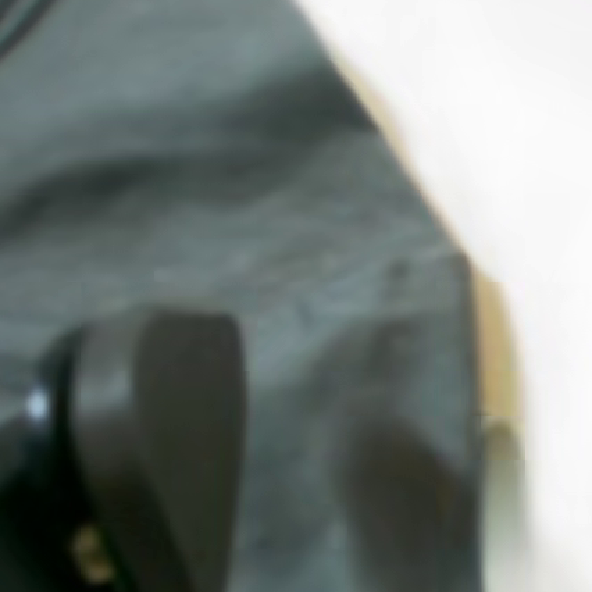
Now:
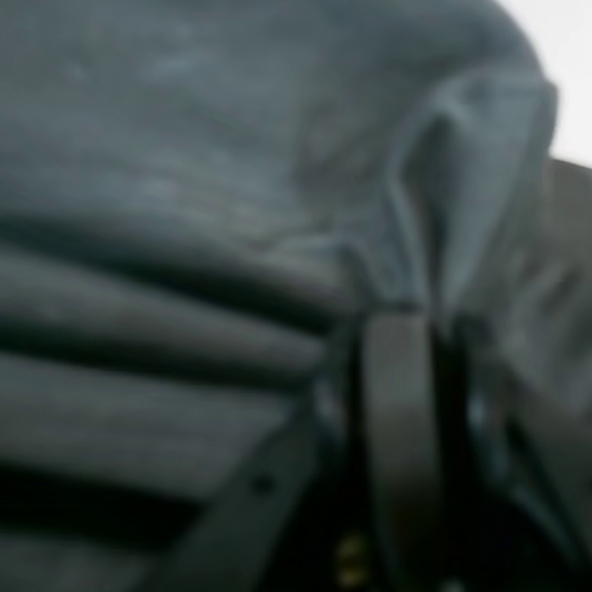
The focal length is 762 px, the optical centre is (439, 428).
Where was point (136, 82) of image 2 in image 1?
out of view
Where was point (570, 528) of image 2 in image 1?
on the gripper
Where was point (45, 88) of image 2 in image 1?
out of view
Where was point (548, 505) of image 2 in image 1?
on the gripper
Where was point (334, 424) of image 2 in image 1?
on the gripper
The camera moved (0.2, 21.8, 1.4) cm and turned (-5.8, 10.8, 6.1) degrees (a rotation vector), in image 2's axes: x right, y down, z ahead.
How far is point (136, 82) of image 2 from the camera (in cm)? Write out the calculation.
In image 1: out of view, so can't triangulate
Depth by eye ≈ 12.7 cm
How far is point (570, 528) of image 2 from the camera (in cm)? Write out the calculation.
In image 1: it moves with the camera, so can't triangulate
Depth by eye ≈ 7.7 cm
